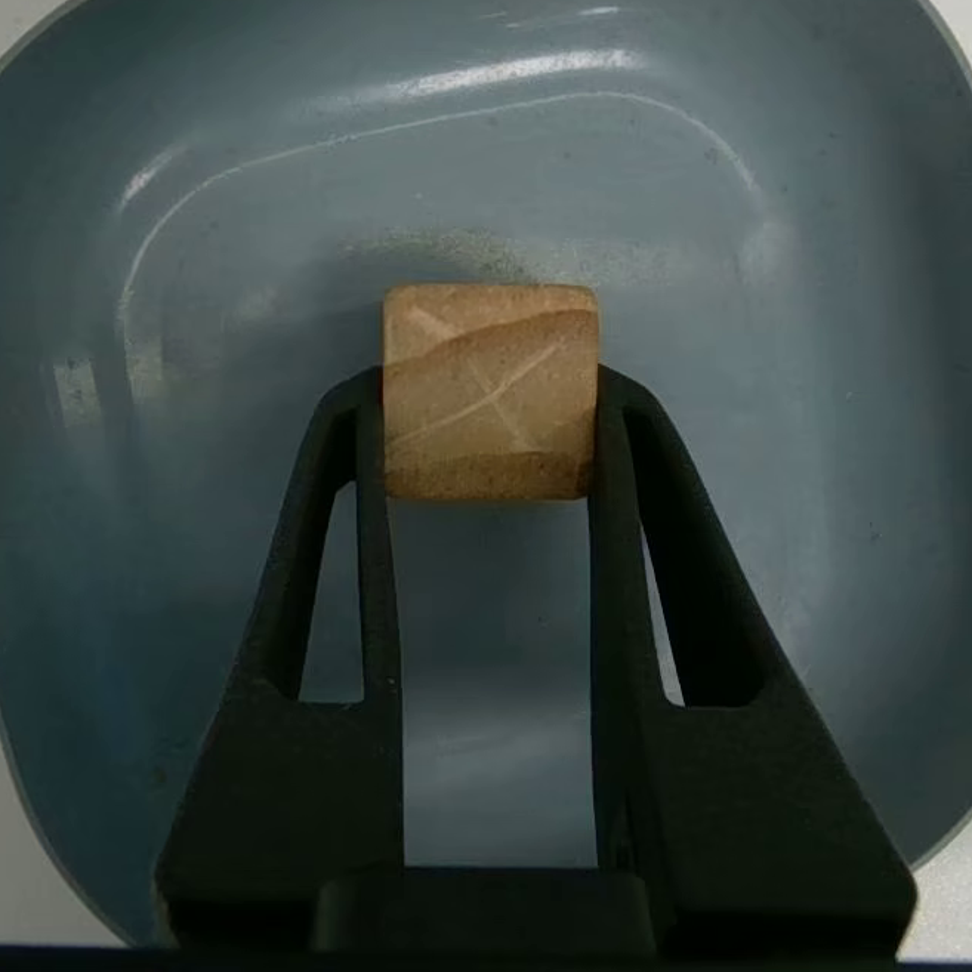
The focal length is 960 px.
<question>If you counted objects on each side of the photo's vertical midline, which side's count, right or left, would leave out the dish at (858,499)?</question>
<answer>left</answer>
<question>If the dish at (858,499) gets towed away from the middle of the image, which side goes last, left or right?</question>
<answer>left</answer>
